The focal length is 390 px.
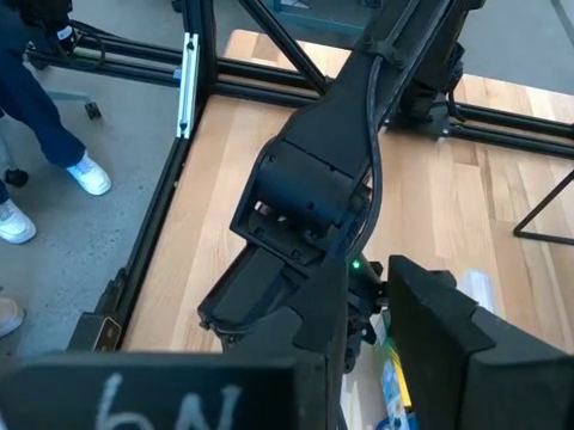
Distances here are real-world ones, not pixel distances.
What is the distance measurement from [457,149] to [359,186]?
506mm

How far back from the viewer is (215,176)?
1.935ft

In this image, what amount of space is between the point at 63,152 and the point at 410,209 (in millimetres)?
1331

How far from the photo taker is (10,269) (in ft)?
4.540

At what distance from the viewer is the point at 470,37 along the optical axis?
233.4 centimetres

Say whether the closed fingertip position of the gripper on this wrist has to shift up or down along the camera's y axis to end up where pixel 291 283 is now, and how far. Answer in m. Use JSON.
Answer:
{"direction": "down", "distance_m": 0.026}

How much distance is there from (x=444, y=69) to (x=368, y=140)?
37.5cm

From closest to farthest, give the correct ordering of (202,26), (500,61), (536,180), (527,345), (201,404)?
(201,404)
(527,345)
(202,26)
(536,180)
(500,61)

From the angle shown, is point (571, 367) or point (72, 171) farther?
point (72, 171)

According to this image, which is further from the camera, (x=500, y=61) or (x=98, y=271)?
(x=500, y=61)

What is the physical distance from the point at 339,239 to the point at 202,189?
367 mm

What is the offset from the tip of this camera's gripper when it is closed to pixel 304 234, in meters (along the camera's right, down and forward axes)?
(-0.009, -0.006, 0.146)

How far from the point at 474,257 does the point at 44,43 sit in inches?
29.20

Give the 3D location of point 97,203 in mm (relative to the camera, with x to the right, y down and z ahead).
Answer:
(-716, -44, 1540)

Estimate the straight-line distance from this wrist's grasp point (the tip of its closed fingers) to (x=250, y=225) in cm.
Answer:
16.3

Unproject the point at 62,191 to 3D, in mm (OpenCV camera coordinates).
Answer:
(-852, -90, 1556)

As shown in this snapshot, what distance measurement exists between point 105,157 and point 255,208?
62.17 inches

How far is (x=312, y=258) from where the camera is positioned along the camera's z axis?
0.821ft

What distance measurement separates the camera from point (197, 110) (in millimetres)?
652

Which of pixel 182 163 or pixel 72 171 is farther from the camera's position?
pixel 72 171

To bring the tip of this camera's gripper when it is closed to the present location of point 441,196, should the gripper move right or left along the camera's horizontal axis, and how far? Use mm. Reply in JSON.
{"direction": "right", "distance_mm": 230}

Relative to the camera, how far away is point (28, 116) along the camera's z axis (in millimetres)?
1319

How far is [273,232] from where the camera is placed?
259 millimetres

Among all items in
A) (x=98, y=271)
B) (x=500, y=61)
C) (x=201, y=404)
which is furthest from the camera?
(x=500, y=61)

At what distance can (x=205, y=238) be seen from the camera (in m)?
0.534

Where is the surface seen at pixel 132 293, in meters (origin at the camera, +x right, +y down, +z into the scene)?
(-0.184, 0.094, 0.481)

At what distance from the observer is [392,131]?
0.672 m
